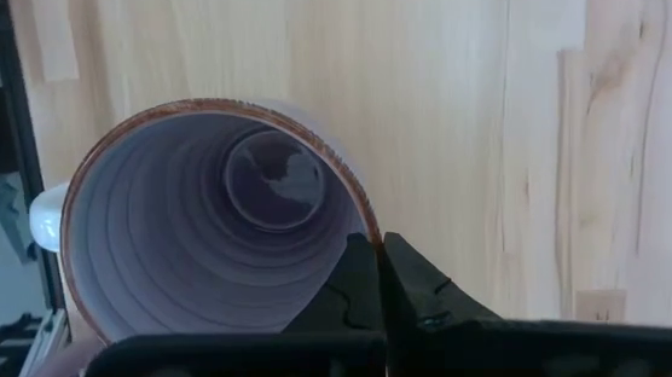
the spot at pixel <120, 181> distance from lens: 0.13 metres
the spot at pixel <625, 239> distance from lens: 0.35 metres
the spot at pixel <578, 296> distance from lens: 0.36 metres
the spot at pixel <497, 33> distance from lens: 0.33 metres
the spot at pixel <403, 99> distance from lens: 0.34 metres
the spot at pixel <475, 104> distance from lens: 0.34 metres
